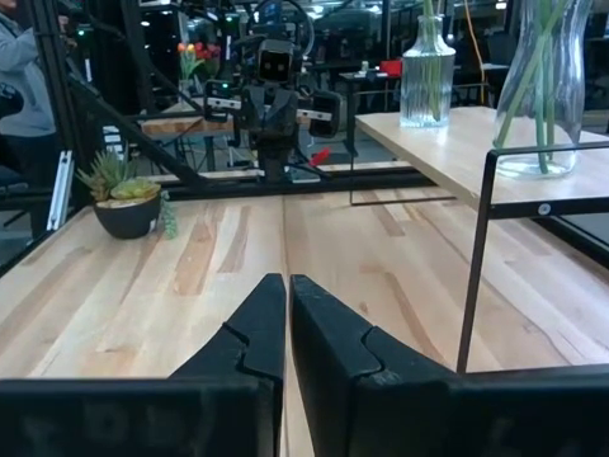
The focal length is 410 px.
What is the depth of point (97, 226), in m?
0.67
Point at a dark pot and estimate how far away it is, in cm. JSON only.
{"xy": [126, 221], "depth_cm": 59.1}
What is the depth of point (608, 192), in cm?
26.5
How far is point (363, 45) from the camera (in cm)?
415.0
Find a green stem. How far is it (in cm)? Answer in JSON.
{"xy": [532, 64], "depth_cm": 28.7}
